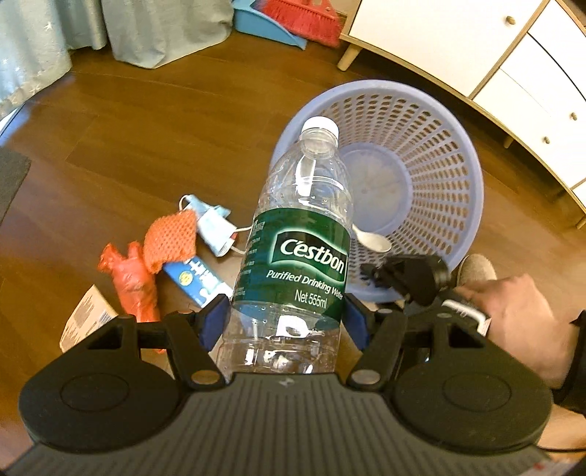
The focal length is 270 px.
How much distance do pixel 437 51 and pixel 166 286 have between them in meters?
0.827

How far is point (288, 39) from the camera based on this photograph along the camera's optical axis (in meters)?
0.658

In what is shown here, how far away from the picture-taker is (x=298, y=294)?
4.66 inches

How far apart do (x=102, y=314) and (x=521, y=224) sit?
103.4 cm

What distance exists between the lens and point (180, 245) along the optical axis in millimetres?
371

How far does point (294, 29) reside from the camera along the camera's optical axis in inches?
26.45

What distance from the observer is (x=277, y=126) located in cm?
53.7

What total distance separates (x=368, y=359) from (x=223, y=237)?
1.214 feet

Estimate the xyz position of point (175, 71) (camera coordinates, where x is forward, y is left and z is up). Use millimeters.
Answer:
(565, 283, 413)

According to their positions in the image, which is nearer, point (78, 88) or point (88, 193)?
point (88, 193)

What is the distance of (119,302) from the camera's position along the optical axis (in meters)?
0.368

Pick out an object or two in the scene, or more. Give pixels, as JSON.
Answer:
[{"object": "tilted lavender perforated plastic basket", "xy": [432, 146]}]

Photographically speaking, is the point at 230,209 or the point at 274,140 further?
the point at 274,140

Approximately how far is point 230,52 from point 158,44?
205mm

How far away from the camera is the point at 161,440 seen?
37 millimetres

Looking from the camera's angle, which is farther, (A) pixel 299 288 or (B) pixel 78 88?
(B) pixel 78 88

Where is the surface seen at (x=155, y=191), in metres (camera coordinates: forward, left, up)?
(0.446, 0.234, 0.076)

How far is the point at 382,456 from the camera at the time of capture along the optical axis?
0.035 metres
